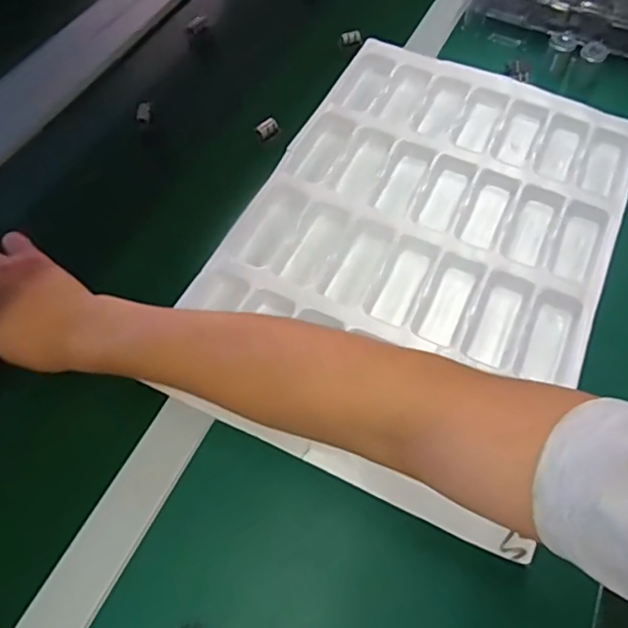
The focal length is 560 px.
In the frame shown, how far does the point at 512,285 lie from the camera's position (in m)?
0.484

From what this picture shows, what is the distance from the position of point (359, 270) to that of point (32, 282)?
0.262 m

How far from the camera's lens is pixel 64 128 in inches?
35.55

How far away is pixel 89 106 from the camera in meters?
0.912

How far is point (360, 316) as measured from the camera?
1.532ft

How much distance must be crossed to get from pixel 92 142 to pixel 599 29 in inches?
29.96

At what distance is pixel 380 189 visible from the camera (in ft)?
1.760

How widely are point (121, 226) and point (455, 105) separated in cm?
64.0

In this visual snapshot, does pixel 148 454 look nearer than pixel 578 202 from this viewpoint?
Yes

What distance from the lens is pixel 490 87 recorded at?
22.88 inches

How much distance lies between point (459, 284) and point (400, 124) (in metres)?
0.189

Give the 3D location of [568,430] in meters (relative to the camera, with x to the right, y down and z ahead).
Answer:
(0.110, 0.050, 0.236)

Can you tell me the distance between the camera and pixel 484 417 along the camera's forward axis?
0.876ft

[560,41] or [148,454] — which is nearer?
[148,454]

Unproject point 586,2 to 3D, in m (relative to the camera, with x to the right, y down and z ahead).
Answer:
(0.305, -0.349, 0.596)

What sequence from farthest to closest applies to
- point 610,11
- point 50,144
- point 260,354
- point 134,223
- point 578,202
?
1. point 134,223
2. point 50,144
3. point 610,11
4. point 578,202
5. point 260,354

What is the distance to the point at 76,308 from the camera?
0.415 meters

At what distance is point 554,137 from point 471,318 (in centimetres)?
24.7

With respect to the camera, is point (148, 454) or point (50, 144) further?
point (50, 144)

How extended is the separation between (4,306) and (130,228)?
2.028ft

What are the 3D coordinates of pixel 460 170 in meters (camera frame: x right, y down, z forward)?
(0.147, -0.144, 0.547)

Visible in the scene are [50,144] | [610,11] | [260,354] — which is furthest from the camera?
[50,144]

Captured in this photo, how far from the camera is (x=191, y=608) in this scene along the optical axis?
15.19 inches
